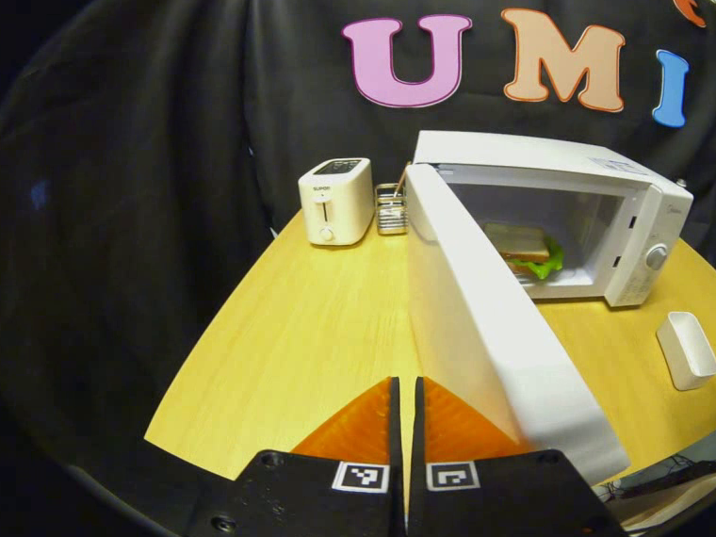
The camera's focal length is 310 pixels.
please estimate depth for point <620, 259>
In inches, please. Close to 12 inches.
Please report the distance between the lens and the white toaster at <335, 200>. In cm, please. I'd say 57 centimetres.
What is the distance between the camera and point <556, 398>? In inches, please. I'd say 3 inches.
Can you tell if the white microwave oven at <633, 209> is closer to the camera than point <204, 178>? Yes
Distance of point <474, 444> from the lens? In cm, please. Its depth is about 8 centimetres.
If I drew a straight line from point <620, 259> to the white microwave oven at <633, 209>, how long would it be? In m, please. I get 0.09 metres.
